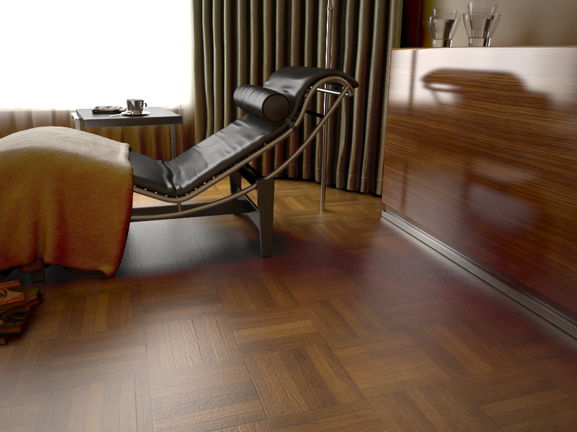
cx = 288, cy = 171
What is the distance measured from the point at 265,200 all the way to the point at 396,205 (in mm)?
798

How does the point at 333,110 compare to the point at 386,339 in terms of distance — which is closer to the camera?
the point at 386,339

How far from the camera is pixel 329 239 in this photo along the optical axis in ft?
7.76

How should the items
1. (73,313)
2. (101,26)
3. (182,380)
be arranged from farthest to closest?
(101,26) > (73,313) > (182,380)

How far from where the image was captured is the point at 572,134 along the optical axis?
1.52m

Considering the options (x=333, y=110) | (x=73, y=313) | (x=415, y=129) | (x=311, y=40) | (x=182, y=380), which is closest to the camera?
(x=182, y=380)

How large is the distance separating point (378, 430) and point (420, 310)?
623 mm

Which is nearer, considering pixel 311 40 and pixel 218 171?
pixel 218 171

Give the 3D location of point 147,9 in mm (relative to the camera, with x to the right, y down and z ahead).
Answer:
(-986, -1130, 3477)

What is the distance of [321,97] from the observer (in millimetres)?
3233

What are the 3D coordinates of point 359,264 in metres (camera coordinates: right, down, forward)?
(0.30, 0.39, 2.09)

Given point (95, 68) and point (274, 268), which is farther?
point (95, 68)

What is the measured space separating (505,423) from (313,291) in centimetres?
80

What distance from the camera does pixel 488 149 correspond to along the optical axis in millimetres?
1875

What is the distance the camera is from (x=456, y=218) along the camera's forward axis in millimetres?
2082

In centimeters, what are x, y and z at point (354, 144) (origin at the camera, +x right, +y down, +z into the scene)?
(41, -17, 311)

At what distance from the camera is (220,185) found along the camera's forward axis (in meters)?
3.31

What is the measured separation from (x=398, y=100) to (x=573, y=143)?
1042 millimetres

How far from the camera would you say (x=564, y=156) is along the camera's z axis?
1.55 metres

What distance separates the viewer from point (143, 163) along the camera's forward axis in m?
2.24

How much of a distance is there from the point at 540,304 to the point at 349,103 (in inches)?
68.1

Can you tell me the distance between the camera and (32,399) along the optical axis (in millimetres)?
1243

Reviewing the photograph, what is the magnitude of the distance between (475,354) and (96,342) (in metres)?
1.13
